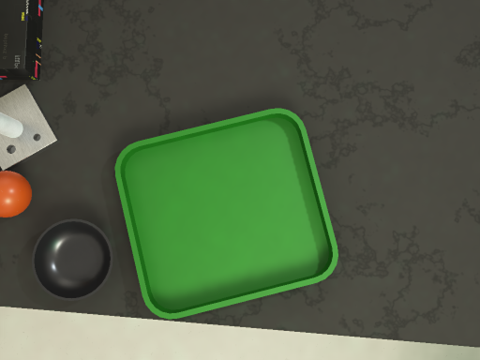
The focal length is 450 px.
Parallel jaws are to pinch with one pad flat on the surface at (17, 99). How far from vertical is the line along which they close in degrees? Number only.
0
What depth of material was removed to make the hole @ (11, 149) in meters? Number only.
0.010
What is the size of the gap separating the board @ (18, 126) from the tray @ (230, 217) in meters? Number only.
0.085
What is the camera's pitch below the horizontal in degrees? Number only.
84
